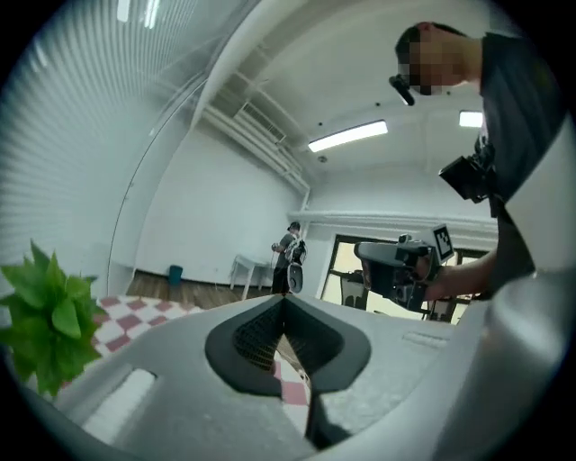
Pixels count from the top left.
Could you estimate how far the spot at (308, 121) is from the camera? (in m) 2.15
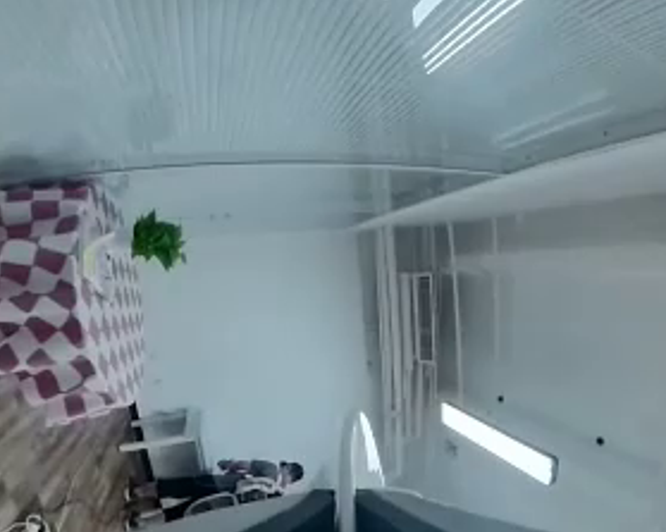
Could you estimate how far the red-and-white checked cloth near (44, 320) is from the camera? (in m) 0.81
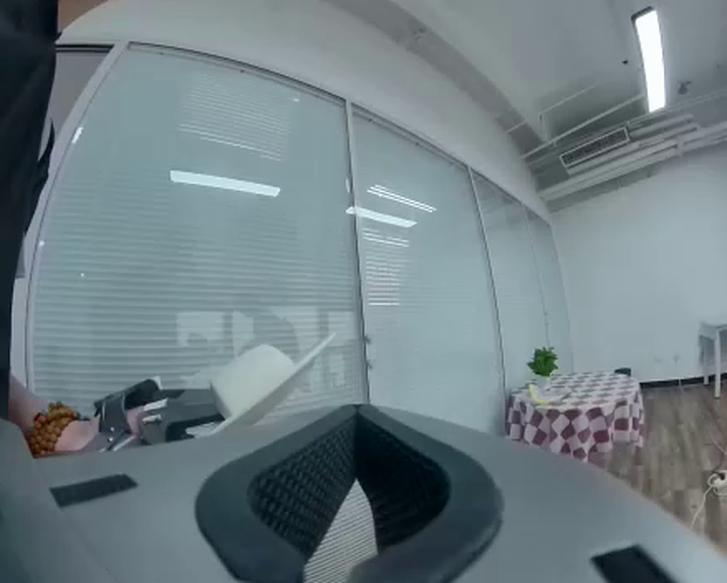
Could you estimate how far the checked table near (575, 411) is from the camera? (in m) 0.95
